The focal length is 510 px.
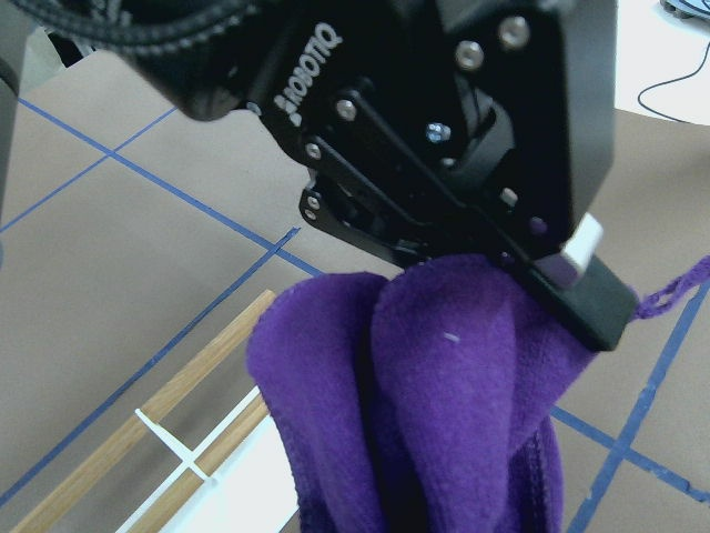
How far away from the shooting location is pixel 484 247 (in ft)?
0.477

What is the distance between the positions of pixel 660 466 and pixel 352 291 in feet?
1.151

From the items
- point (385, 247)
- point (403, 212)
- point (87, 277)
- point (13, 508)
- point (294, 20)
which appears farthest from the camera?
point (87, 277)

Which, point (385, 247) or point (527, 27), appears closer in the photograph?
point (527, 27)

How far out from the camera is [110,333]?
0.574 m

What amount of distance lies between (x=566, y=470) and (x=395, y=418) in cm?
32.3

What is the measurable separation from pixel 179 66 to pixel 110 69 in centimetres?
107.6

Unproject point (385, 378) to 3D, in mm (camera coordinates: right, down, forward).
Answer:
(7, 28, 127)

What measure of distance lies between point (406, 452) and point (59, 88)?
1.164 metres

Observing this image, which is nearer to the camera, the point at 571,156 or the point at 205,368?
the point at 571,156

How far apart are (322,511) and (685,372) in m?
0.396

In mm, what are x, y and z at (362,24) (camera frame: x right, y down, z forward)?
(1, -53, 114)

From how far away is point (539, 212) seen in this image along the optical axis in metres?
0.127

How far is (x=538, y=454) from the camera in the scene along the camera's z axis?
0.147m

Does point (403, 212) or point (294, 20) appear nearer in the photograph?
point (294, 20)

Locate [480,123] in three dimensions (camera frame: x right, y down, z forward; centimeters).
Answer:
(2.9, -3.3, 11.9)

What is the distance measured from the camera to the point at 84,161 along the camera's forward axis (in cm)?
82.7

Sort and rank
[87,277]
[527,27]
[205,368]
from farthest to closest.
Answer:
[87,277] → [205,368] → [527,27]

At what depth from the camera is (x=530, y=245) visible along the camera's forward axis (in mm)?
137

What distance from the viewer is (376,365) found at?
0.130m

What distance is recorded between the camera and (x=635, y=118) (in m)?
0.623

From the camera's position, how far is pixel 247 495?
423mm

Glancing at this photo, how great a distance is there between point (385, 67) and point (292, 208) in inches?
21.05
